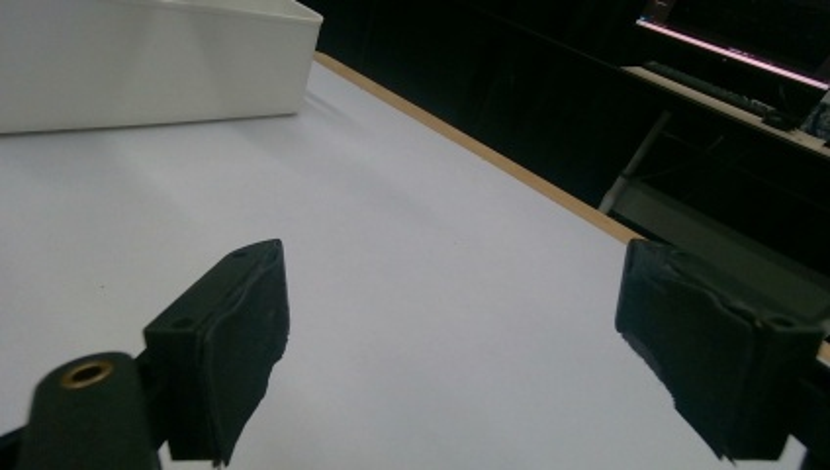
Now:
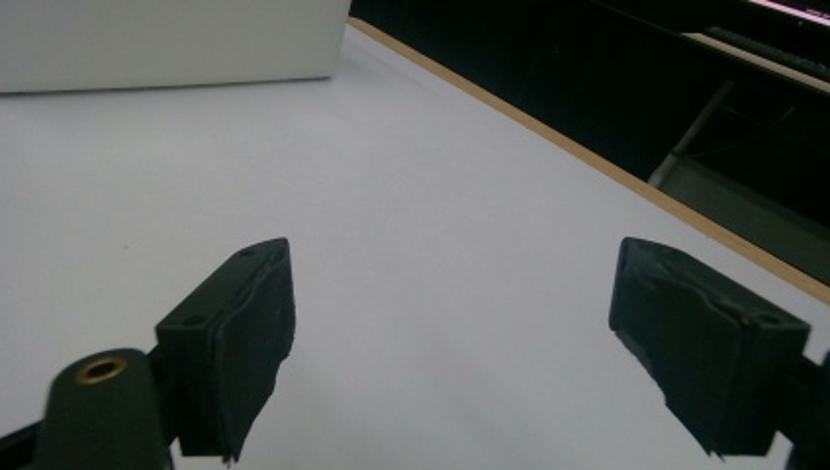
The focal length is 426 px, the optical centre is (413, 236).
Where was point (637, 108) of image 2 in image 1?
[588, 134]
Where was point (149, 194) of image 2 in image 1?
[123, 233]
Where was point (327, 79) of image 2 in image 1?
[294, 115]
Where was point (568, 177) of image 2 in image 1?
[522, 205]
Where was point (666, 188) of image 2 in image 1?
[618, 209]
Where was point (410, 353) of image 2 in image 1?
[377, 377]
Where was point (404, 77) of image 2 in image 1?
[367, 112]
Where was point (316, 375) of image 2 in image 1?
[290, 401]
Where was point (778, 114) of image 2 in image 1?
[712, 140]
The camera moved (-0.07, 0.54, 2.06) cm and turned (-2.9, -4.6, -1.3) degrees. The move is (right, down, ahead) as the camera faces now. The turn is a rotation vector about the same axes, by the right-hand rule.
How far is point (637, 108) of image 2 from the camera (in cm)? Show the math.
Same point in image 1: (588, 134)
Lens distortion: small
Corrected for the turn = (588, 134) rotated by (2.9, 4.6, 1.3) degrees = (635, 111)
Shift in y = 111 - 108 = 3 px, too small to triangulate
Depth: about 173.6 cm
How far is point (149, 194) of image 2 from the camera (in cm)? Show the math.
Same point in image 1: (123, 233)
Lens distortion: small
Corrected for the turn = (123, 233) rotated by (2.9, 4.6, 1.3) degrees = (170, 206)
Shift in x = 170 - 149 = 21 px
Pixels from centre = 170 - 413 = -243 px
Depth = (focal length * move right - pixels from centre * move ahead) / shift = (426 * (-0.07) - (-243) * 2.06) / 21 = (-29.82 - (-500.58)) / 21 = 470.76 / 21 = 22.4 cm
